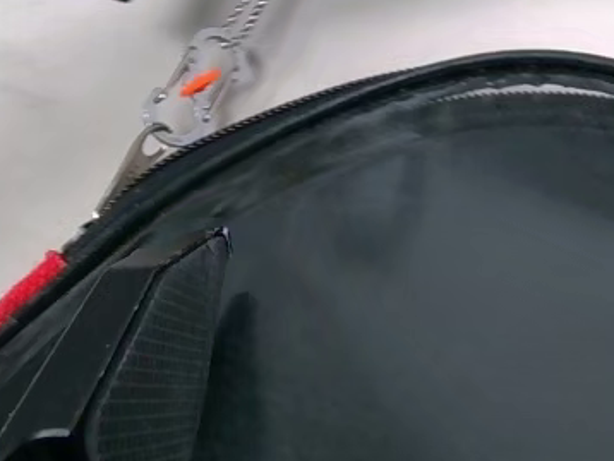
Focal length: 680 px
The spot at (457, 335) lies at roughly 0.10 meters from the camera.
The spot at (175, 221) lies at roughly 0.11 meters from the camera.
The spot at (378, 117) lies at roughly 0.13 meters from the camera.
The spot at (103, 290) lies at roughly 0.08 meters from the camera.
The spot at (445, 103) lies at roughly 0.13 meters from the camera.
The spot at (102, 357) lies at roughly 0.07 meters from the camera.
